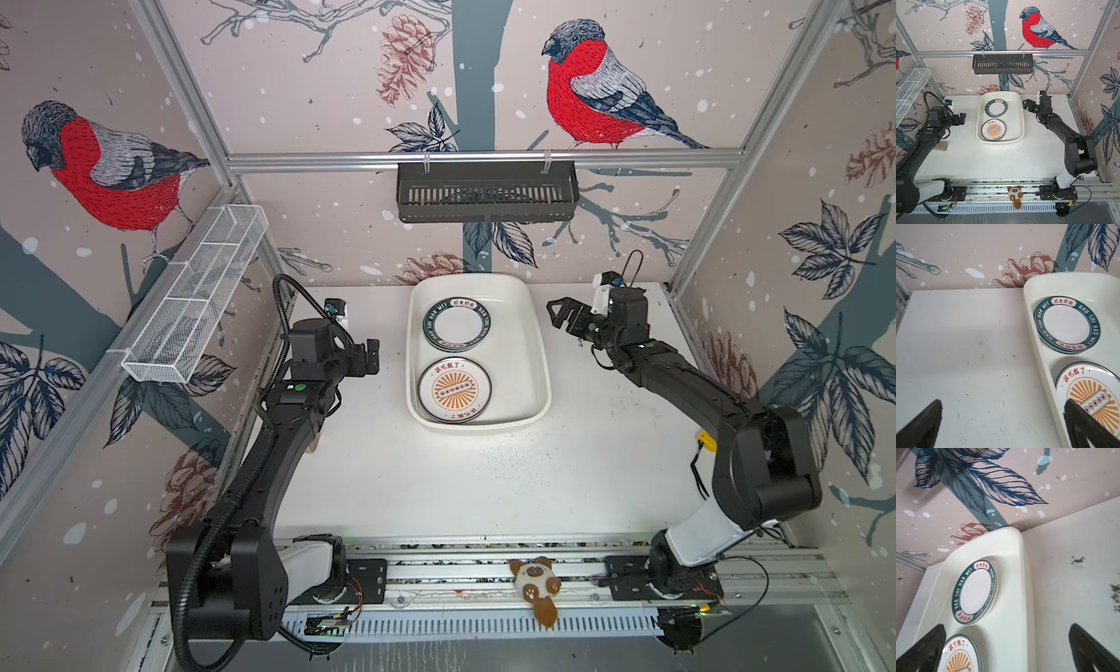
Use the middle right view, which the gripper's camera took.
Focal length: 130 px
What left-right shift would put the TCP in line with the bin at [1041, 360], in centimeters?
right 7.4 centimeters
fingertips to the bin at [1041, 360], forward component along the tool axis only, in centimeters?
13.0 centimeters
